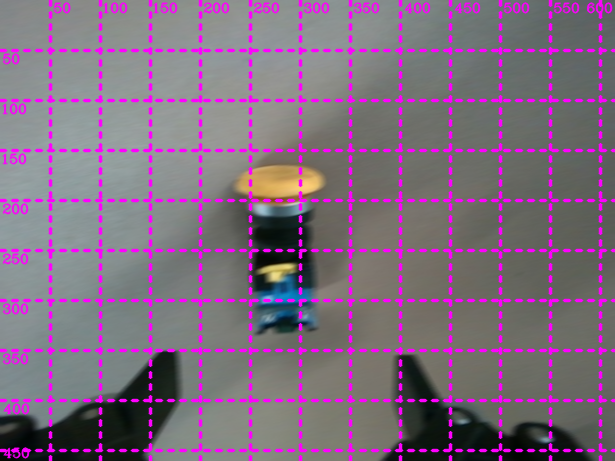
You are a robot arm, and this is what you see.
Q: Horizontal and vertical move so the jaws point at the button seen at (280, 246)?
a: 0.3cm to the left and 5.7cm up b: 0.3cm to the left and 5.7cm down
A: a: 0.3cm to the left and 5.7cm up
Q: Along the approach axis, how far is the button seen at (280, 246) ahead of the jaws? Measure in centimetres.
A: 0.6cm
